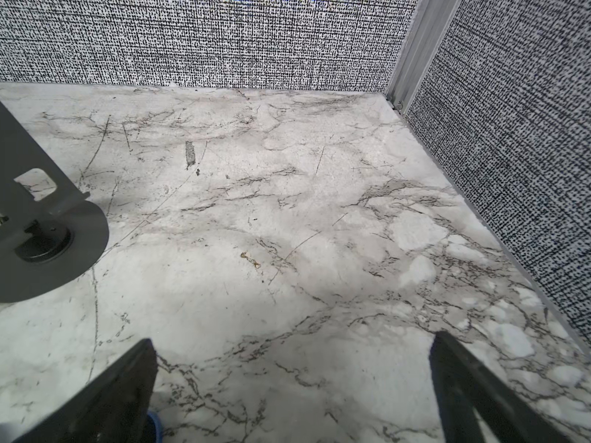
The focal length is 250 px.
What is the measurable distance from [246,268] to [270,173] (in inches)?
4.19

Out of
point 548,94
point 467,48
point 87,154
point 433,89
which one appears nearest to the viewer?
point 87,154

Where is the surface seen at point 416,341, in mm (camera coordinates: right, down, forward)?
(82, 77, 180)

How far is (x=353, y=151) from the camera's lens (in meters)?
0.304

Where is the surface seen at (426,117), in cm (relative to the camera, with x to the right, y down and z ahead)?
(21.3, -16.1, 41.6)

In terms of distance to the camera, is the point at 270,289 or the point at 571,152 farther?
the point at 571,152

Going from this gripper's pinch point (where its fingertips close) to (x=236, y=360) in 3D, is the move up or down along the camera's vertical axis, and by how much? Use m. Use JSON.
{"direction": "down", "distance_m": 0.033}

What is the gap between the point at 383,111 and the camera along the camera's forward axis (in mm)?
373

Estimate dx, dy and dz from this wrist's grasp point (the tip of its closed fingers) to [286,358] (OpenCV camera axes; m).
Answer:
(0.001, 0.034, 0.064)

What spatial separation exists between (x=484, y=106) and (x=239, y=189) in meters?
0.322

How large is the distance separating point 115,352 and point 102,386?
0.351ft

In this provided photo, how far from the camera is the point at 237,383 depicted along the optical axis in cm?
14.8

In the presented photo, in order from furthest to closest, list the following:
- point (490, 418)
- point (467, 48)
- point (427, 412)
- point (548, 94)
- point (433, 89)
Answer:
point (433, 89), point (467, 48), point (548, 94), point (427, 412), point (490, 418)

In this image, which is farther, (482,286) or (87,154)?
(87,154)

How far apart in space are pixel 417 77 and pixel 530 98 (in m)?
0.180

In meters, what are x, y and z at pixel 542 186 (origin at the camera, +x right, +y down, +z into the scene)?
(0.254, -0.034, 0.273)

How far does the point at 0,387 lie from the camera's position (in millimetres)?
128

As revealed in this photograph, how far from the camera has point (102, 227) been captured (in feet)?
0.630

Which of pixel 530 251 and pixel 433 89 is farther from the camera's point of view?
pixel 433 89

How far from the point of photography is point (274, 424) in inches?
5.51

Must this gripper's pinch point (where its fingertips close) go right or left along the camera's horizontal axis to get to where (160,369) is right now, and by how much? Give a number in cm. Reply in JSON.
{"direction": "left", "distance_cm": 4.0}

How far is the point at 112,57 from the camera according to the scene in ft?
1.112

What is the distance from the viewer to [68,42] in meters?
0.317

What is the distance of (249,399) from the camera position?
14.4 cm

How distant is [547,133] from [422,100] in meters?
0.194

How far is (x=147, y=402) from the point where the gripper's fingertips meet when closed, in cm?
4.5

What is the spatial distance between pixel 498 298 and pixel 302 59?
384 mm
